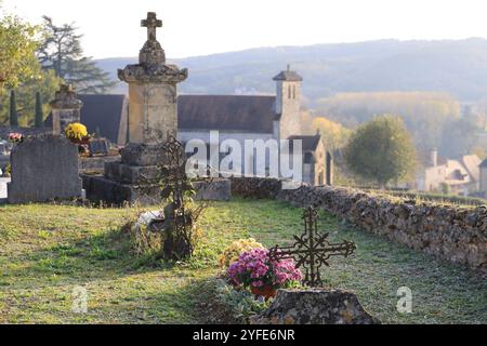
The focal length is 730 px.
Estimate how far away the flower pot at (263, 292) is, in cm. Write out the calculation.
Edge pixels: (251, 291), (276, 291)
Physical span ≈ 27.5 cm
Apparent span = 276 − 251 = 25 px
Distance from the camera = focal length × physical span / apparent span = 730 × 27.5 / 25 = 803.0 cm
